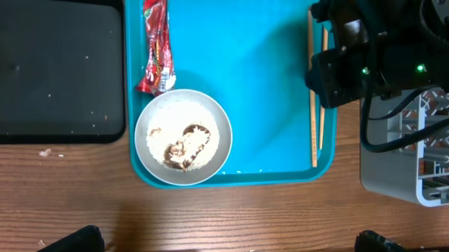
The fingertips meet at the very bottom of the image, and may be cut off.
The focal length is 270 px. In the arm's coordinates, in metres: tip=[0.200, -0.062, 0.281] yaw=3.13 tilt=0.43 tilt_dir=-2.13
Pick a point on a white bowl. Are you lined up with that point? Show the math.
White bowl: pixel (174, 177)
Going straight down, the gripper lands at: (183, 154)
Error right in the picture ~ -0.012 m
Error up in the picture ~ -0.030 m
Picture right, in the arm's axes = (cos(yaw), sin(yaw)) = (cos(3.13), sin(3.13)) = (-1.000, 0.012)
Picture up, in the arm's axes = (-sin(yaw), cos(yaw)) = (-0.012, -1.000)
Move = error right * picture right + error up * picture up = -0.012 * (-1.000, 0.012) + (-0.030) * (-0.012, -1.000) = (0.012, 0.030) m
Goal = tip + move = (0.200, -0.062) + (0.012, 0.030) = (0.212, -0.032) m
Distance to move = sqrt(0.012**2 + 0.030**2) = 0.032 m
Lined up (within 0.02 m)? 0.032 >= 0.02, so no
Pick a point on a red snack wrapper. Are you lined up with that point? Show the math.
Red snack wrapper: pixel (158, 81)
Going straight down, the gripper lands at: (183, 154)
Error right in the picture ~ -0.031 m
Error up in the picture ~ 0.095 m
Picture right, in the arm's axes = (cos(yaw), sin(yaw)) = (cos(3.13), sin(3.13)) = (-1.000, 0.012)
Picture up, in the arm's axes = (-sin(yaw), cos(yaw)) = (-0.012, -1.000)
Move = error right * picture right + error up * picture up = -0.031 * (-1.000, 0.012) + 0.095 * (-0.012, -1.000) = (0.030, -0.095) m
Goal = tip + move = (0.200, -0.062) + (0.030, -0.095) = (0.230, -0.157) m
Distance to move = sqrt(0.030**2 + (-0.095)**2) = 0.100 m
Lined up (within 0.02 m)? 0.100 >= 0.02, so no
